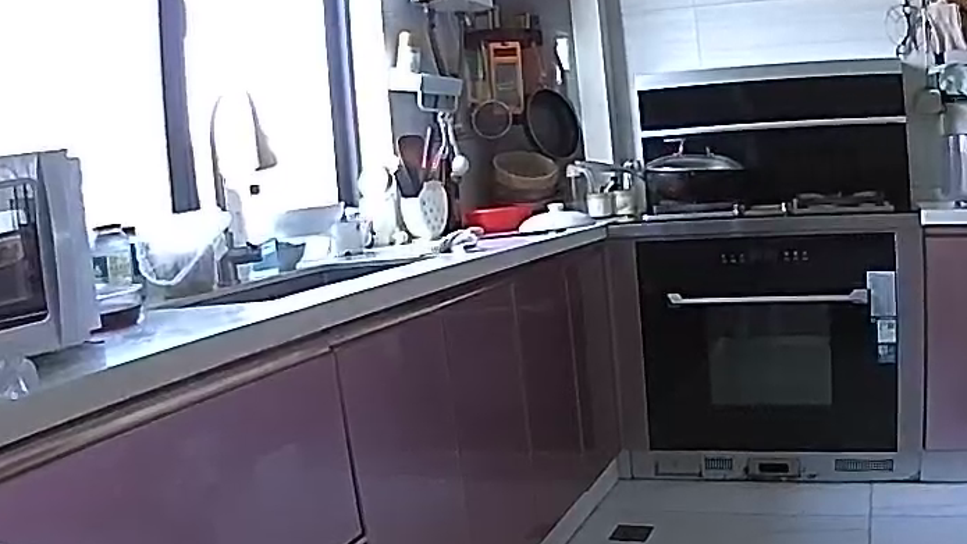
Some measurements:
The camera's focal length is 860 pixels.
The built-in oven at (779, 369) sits 243.0 cm from the camera.
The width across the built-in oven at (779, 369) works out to 80.8 cm.
